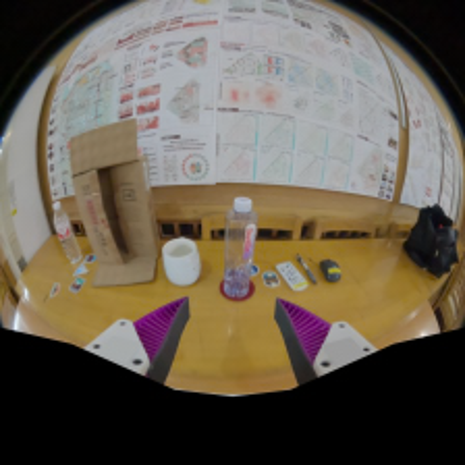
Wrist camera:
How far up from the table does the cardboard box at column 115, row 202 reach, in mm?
about 386 millimeters
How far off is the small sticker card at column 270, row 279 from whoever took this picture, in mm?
about 476 millimeters
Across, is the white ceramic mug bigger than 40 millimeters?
yes
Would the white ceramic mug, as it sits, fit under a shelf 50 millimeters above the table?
no
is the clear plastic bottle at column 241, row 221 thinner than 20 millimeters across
no
